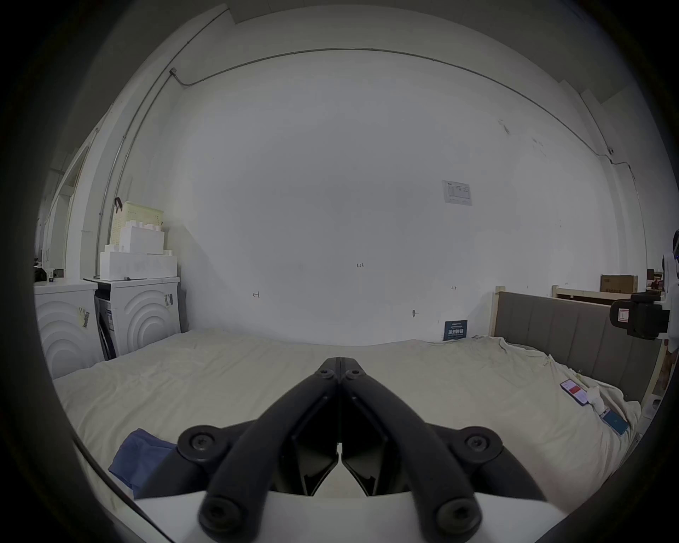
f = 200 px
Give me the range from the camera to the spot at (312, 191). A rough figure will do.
It's 118 cm away.

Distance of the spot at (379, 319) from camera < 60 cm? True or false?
false

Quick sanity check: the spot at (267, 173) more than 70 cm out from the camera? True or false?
true

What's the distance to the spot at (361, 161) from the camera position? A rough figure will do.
Looks like 116 cm.

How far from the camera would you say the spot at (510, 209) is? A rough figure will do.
112 cm or so.

